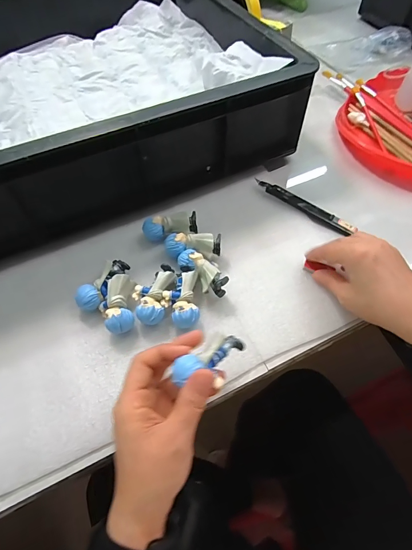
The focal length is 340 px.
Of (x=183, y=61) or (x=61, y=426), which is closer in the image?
(x=61, y=426)

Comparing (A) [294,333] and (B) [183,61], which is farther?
(B) [183,61]

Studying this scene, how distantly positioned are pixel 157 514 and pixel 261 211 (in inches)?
12.83

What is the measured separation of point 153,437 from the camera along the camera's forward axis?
0.747 feet

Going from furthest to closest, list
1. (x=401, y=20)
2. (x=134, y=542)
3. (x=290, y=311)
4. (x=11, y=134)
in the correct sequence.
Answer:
(x=401, y=20) > (x=11, y=134) > (x=290, y=311) > (x=134, y=542)

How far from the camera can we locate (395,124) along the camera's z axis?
50.3 centimetres

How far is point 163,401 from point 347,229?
289 millimetres

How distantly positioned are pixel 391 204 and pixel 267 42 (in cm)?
25.8

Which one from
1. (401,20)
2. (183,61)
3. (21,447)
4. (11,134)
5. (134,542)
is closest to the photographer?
(134,542)

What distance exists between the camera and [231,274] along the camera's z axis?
376mm

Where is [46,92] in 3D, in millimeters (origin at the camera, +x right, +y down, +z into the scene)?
(-217, -247, 455)

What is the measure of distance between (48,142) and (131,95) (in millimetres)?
193

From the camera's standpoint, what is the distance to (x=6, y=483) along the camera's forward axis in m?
0.269

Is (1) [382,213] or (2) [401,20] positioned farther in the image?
(2) [401,20]

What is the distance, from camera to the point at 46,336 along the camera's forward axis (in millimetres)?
336

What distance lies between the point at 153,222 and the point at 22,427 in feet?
0.770

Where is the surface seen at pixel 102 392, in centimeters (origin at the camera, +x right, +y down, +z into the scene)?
(-9.6, 10.8, 31.0)

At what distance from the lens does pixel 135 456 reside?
0.226 metres

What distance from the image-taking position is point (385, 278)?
28.5 centimetres

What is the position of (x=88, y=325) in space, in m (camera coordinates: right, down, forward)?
(-0.121, 0.052, 0.344)

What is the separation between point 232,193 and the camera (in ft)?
1.429

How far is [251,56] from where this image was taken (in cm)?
41.7

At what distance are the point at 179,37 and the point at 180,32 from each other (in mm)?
31
